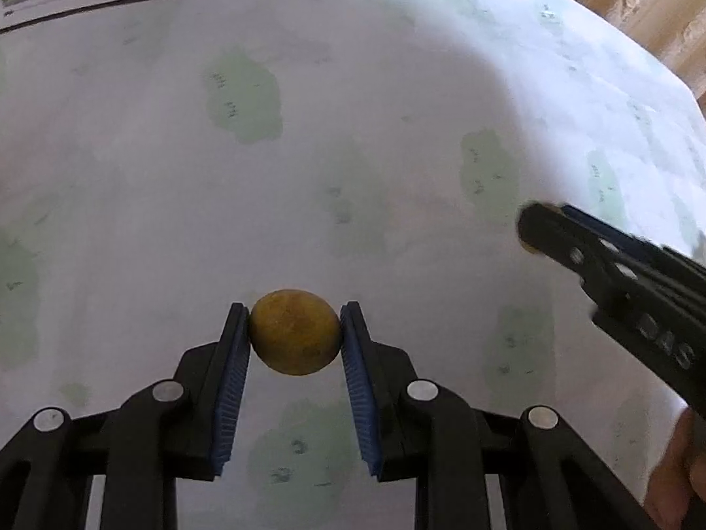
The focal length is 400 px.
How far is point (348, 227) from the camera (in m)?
0.196
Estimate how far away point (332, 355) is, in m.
0.113
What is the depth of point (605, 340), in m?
0.189
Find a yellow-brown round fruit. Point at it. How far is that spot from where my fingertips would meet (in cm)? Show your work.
Where the fingertips would meet: pixel (294, 316), depth: about 13.1 cm
Yellow-brown round fruit: pixel (293, 330), depth: about 10.9 cm
Forward = object depth - fingertip depth = 10.9 - 13.1 = -2.2 cm
Right of the fingertips: about 0.0 cm
Down from the fingertips: about -0.2 cm
Distance = sqrt(forward^2 + right^2 + down^2) = sqrt((-2.2)^2 + 0.0^2 + (-0.2)^2) = 2.2 cm
